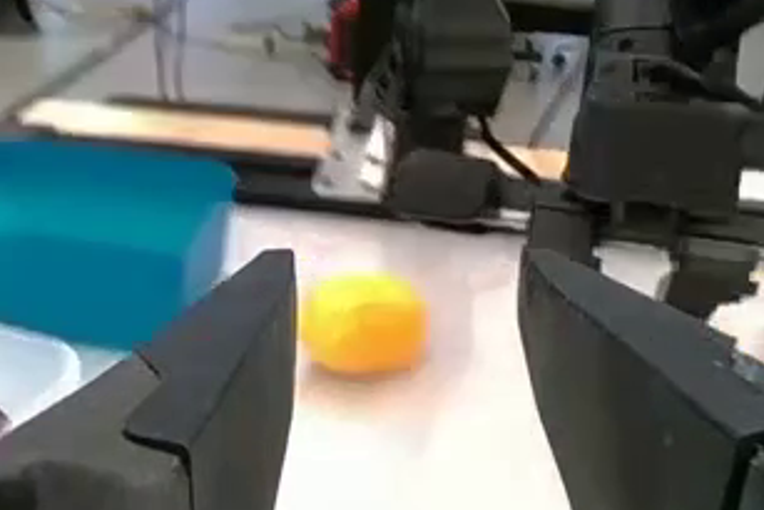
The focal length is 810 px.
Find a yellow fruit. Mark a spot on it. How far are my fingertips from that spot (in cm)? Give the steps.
Where the fingertips would meet: at (412, 300), depth ≈ 11.0 cm
Yellow fruit: at (362, 317), depth ≈ 42.6 cm
Forward = object depth − fingertip depth = 42.6 − 11.0 = 31.6 cm
Right of the fingertips ≈ 0.3 cm
Down from the fingertips ≈ 6.4 cm
Total distance = √(forward² + right² + down²) = √(31.6² + 0.3² + 6.4²) = 32.2 cm
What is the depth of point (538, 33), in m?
1.11
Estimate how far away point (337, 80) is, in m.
3.43
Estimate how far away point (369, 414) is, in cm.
41.3
